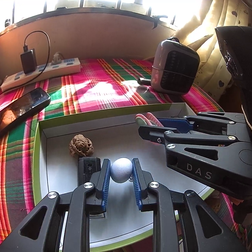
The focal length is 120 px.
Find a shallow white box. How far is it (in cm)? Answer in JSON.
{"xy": [89, 114], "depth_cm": 14.6}
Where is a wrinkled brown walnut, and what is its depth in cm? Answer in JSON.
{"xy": [81, 146], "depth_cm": 12.1}
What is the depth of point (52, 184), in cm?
11.1
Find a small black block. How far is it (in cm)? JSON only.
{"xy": [89, 167], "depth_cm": 11.4}
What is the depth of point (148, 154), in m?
0.16
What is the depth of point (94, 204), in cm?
6.4
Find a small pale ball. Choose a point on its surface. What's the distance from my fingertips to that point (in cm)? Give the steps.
Where the fingertips would meet: pixel (119, 162), depth ≈ 13.1 cm
Small pale ball: pixel (121, 170), depth ≈ 10.4 cm
Forward = object depth − fingertip depth = 10.4 − 13.1 = -2.7 cm
Right of the fingertips ≈ 0.1 cm
Down from the fingertips ≈ 0.0 cm
Straight-line distance = √(forward² + right² + down²) = √((-2.7)² + 0.1² + 0.0²) = 2.7 cm
